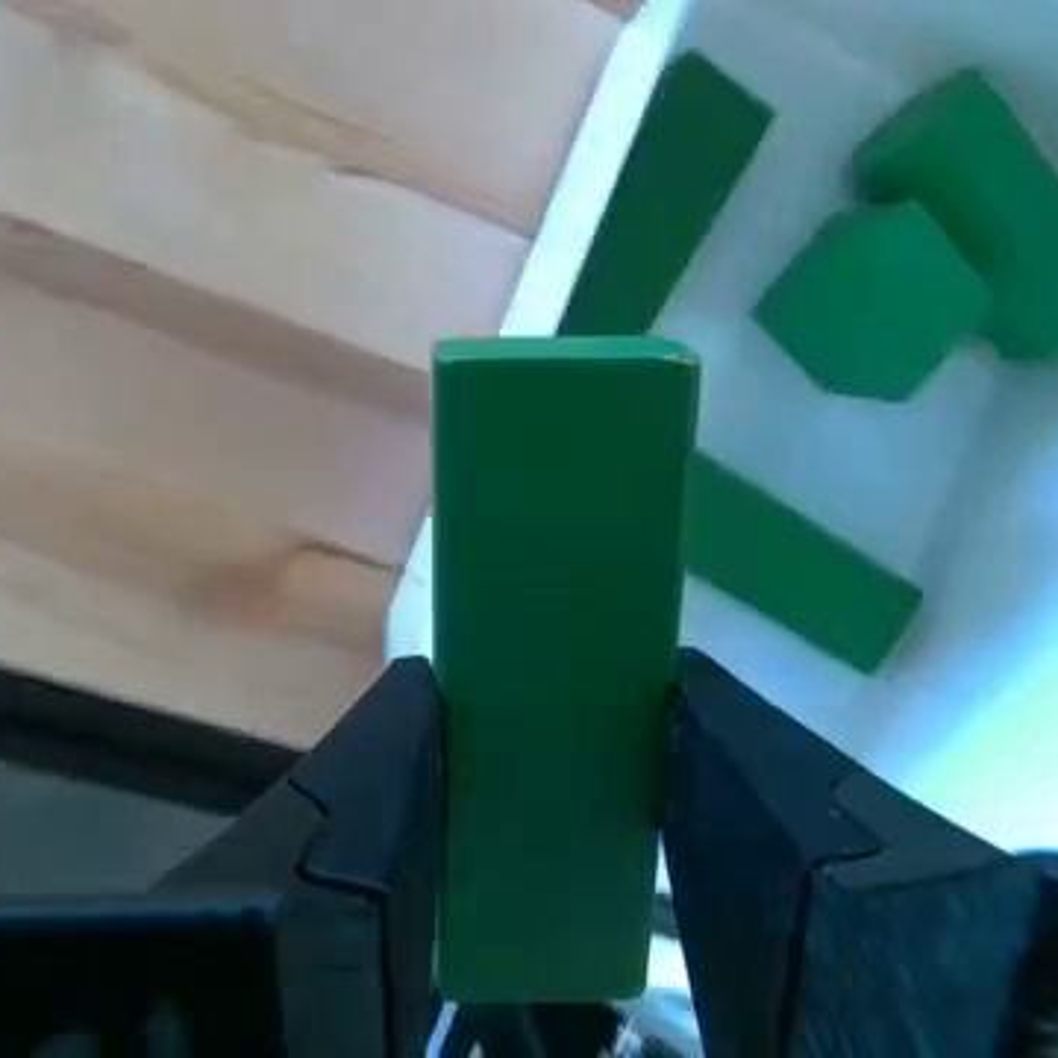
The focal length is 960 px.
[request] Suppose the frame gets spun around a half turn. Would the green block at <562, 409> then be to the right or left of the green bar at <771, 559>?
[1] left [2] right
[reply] [2] right
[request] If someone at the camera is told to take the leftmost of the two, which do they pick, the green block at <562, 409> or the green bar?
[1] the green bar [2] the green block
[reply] [2] the green block
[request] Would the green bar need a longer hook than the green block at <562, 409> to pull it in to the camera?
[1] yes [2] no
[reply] [1] yes
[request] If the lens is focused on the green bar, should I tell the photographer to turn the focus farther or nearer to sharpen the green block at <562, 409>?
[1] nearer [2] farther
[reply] [1] nearer
